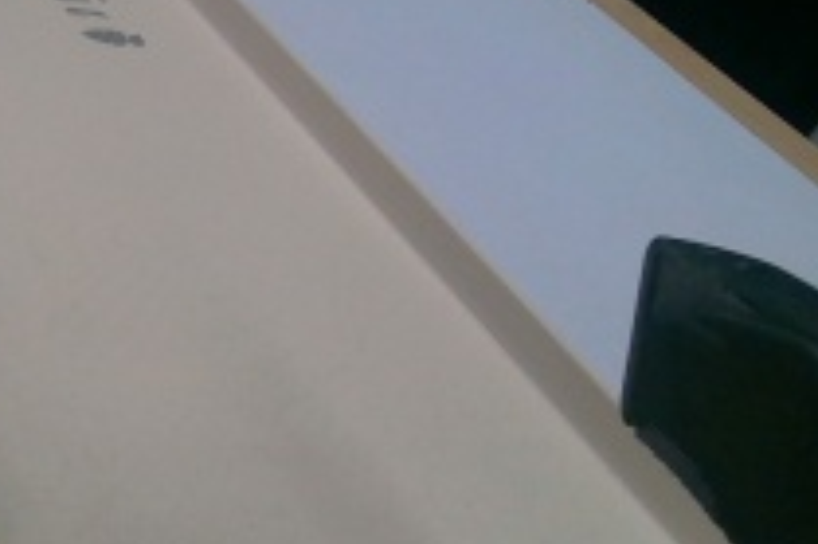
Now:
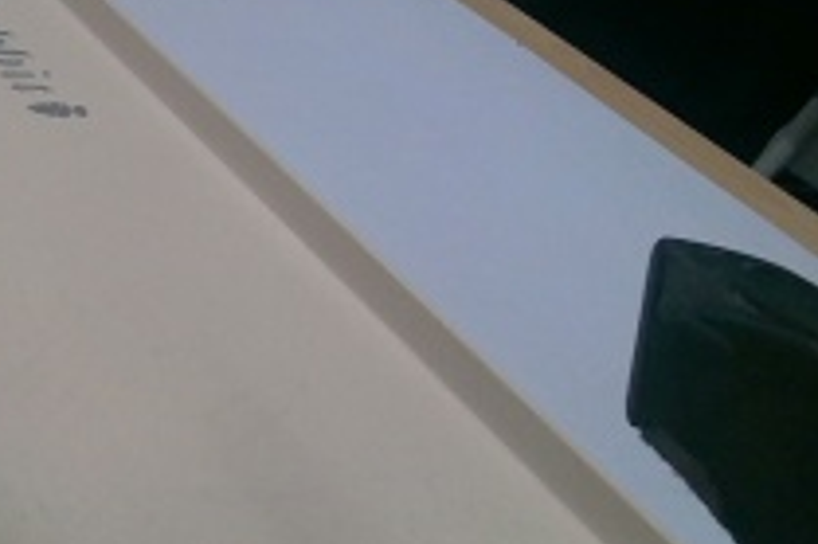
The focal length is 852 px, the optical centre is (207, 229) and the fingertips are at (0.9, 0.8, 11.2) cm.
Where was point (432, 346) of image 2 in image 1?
[492, 307]
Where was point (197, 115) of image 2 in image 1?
[258, 51]
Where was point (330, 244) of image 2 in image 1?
[391, 195]
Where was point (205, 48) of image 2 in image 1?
out of view
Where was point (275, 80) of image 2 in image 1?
[338, 21]
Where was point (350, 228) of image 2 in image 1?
[413, 180]
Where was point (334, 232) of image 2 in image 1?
[396, 183]
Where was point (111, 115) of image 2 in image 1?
[168, 46]
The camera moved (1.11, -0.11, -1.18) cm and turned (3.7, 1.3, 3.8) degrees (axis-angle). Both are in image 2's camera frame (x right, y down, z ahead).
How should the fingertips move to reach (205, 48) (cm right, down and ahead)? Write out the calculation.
Same point in image 1: out of view, so can't triangulate
Estimated depth ≈ 35.5 cm
Right of the camera = (x − centre x) × depth / focal length = (205 − 207) × 35.5 / 852 = -0.1 cm
Down from the camera = (y − centre y) × depth / focal length = (48 − 229) × 35.5 / 852 = -7.5 cm
Offset = (right, down, depth) − fingertips = (-0.1, -7.5, 35.5) − (0.9, 0.8, 11.2) = (-1.0, -8.3, 24.3) cm
Between the fingers? no
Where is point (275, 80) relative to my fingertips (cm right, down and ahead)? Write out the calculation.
Same point in image 1: (338, 21)
Lens distortion: small
Without the rotation = (338, 21) rotated by (-3.7, -1.3, -3.8) degrees = (305, 72)
Parallax in x = 305 − 275 = 30 px
Pixels from centre = 305 − 207 = 98 px
Depth = (focal length × move right − pixels from centre × move ahead) / parallax = (852 × 1.11 − 98 × (-1.18)) / 30 = (945.72 − (-115.64)) / 30 = 1061.36 / 30 = 35.4 cm
Right of the camera = (x − centre x) × depth / focal length = (275 − 207) × 35.4 / 852 = 2.8 cm
Down from the camera = (y − centre y) × depth / focal length = (80 − 229) × 35.4 / 852 = -6.2 cm
Offset = (right, down, depth) − fingertips = (2.8, -6.2, 35.4) − (0.9, 0.8, 11.2) = (1.9, -7.0, 24.2) cm
Between the fingers? no
